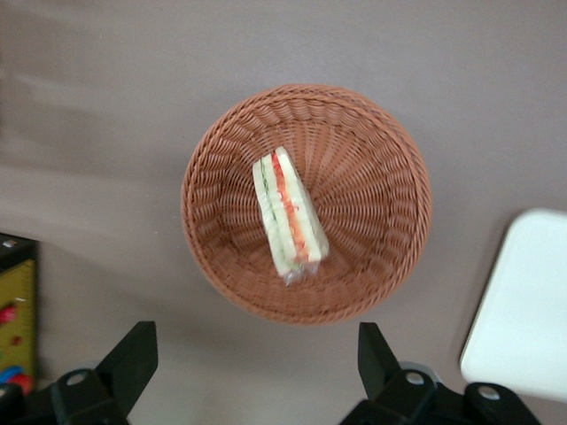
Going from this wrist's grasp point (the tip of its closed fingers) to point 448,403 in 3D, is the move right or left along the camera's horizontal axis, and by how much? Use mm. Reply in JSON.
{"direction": "right", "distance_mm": 60}

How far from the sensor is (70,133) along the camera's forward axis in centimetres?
45.0

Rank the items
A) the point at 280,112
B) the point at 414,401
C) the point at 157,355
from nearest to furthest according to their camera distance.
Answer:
the point at 414,401 < the point at 157,355 < the point at 280,112

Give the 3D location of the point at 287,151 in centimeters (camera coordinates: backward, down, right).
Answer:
(-42.2, -8.0, 0.2)

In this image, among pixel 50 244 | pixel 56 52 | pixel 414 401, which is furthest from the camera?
pixel 50 244

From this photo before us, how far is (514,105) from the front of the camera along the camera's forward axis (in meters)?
0.41

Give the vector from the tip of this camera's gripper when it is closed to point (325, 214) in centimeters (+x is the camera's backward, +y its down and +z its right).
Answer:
(-27.7, -5.6, 6.3)

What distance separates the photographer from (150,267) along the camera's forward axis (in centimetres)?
49.6

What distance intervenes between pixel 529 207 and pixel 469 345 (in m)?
0.21

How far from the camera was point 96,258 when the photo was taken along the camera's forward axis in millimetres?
498

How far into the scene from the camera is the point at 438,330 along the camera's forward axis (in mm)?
496

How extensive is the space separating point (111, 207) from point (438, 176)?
44.1cm

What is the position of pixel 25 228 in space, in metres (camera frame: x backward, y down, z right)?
(-0.491, 0.017, -0.375)

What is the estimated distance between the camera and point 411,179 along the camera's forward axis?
38.9 cm

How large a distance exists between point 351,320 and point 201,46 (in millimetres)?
416

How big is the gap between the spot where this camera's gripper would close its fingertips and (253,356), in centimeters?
39.9

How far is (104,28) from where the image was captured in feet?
1.36

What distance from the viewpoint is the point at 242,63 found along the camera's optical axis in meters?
0.41

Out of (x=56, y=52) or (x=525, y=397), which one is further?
(x=525, y=397)

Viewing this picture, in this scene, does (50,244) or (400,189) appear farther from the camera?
(50,244)

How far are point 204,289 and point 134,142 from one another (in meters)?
0.23

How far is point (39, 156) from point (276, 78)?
33.7cm

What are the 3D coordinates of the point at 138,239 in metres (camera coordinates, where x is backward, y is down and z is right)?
(-0.485, 0.032, -0.209)

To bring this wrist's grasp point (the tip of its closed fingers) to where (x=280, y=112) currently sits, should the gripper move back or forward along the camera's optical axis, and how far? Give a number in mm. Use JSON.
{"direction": "forward", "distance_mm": 233}

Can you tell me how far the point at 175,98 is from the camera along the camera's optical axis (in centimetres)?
43.0

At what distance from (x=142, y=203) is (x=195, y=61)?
199 mm
